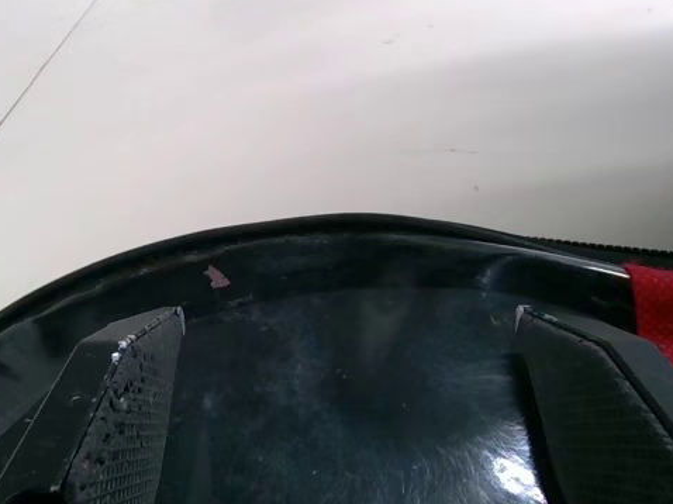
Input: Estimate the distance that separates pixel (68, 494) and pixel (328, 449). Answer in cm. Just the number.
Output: 5.2
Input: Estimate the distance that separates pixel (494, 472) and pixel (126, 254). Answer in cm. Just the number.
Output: 9.1
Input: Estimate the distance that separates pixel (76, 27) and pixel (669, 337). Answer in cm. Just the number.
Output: 34.9
